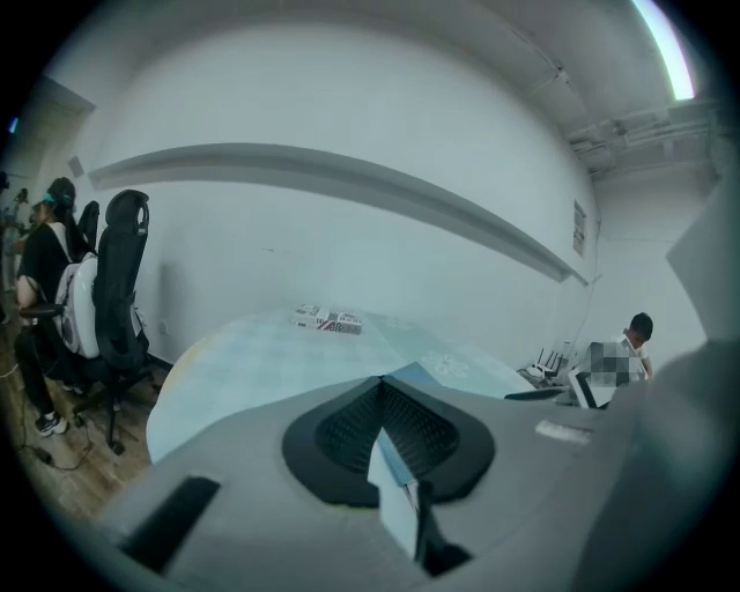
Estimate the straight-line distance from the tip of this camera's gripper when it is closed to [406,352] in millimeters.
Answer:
473

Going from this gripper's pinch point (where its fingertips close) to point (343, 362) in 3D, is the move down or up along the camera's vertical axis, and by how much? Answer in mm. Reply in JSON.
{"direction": "down", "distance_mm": 119}

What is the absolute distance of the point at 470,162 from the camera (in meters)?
0.768

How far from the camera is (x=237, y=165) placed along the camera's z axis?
2.226 feet

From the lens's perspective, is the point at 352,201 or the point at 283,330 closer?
the point at 283,330

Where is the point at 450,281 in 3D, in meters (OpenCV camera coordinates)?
(0.484, -0.083, 1.042)

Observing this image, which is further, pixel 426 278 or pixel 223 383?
pixel 426 278

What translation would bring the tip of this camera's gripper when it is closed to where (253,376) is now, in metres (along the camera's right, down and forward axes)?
(-0.241, 0.106, 0.173)

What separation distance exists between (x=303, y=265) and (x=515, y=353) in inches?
74.60

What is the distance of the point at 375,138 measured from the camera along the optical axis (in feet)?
2.173

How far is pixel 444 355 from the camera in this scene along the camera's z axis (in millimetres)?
572

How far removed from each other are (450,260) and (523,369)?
154.2 centimetres

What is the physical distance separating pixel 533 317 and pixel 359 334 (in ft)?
5.656

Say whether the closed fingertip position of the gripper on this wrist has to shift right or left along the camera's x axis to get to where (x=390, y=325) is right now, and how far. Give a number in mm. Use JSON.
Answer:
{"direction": "right", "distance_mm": 70}

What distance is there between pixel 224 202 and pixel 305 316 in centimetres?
80.9

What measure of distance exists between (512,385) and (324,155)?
1.164 m

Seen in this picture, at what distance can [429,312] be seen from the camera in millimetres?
1048

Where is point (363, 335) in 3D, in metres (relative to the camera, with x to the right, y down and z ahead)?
(-0.035, 0.149, 0.618)

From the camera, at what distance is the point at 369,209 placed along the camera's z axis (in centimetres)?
87.4

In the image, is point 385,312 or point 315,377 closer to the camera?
point 315,377

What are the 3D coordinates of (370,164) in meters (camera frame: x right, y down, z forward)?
(-0.013, -0.610, 0.706)

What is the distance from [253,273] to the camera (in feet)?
2.655

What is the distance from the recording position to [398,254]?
0.947 m

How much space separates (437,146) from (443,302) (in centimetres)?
90.0

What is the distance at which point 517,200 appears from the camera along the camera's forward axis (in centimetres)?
87.4

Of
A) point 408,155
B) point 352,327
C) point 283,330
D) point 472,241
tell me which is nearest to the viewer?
point 283,330

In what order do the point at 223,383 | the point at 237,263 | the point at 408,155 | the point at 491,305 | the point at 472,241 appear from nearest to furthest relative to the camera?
the point at 223,383, the point at 408,155, the point at 237,263, the point at 472,241, the point at 491,305
